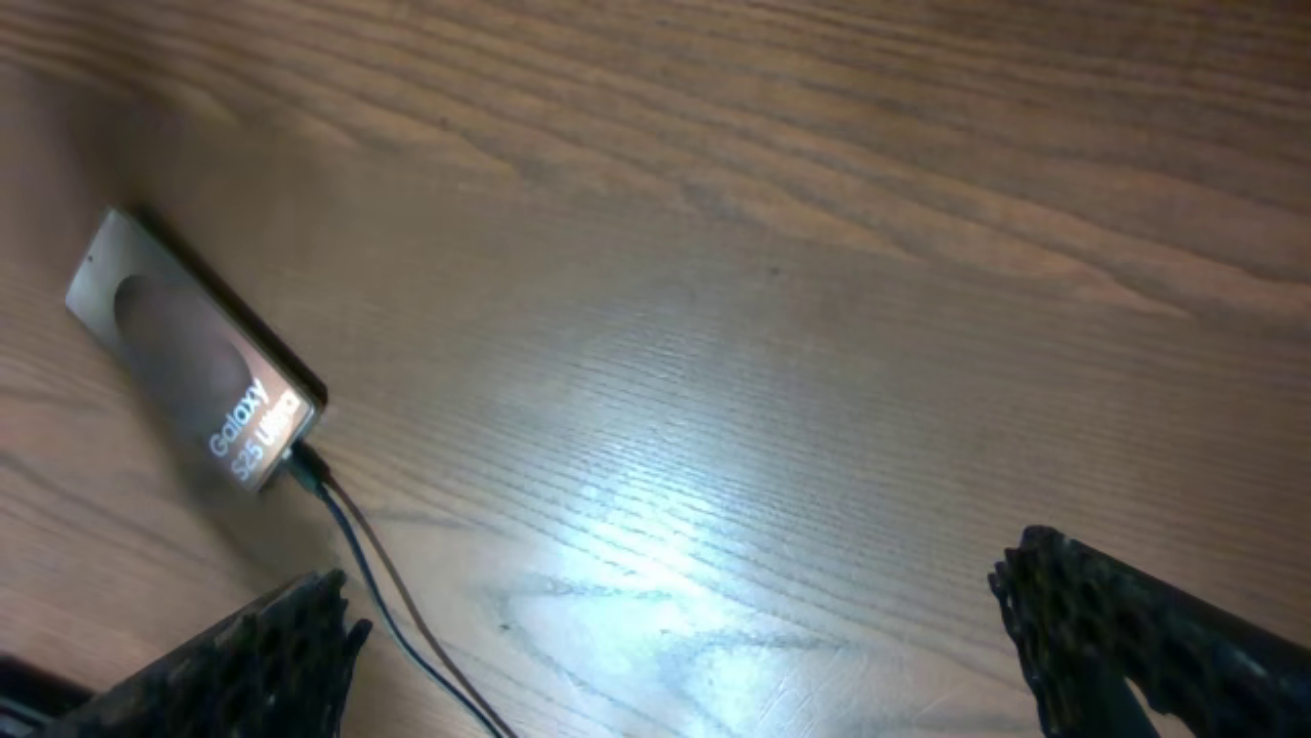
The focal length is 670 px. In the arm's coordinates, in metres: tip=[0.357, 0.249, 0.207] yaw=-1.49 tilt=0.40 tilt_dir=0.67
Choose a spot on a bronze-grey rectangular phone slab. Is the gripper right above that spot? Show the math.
Bronze-grey rectangular phone slab: at (234, 398)
Spot straight below the gripper: (759, 396)
Error right in the image ≈ -0.284 m
Error up in the image ≈ -0.011 m
Image right, in the arm's axes = (cos(yaw), sin(yaw)) = (cos(-1.49), sin(-1.49)) = (0.081, -0.997)
Image up, in the arm's axes = (-sin(yaw), cos(yaw)) = (0.997, 0.081)
Move = error right · image right + error up · image up = -0.284 · (0.081, -0.997) + (-0.011) · (0.997, 0.081) = (-0.034, 0.282) m
Goal = tip + move = (0.357, 0.249) + (-0.034, 0.282) = (0.323, 0.531) m
Length of the move = √((-0.034)² + 0.282²) = 0.284 m
Lined up (within 0.02 m)? 0.284 ≥ 0.02, so no
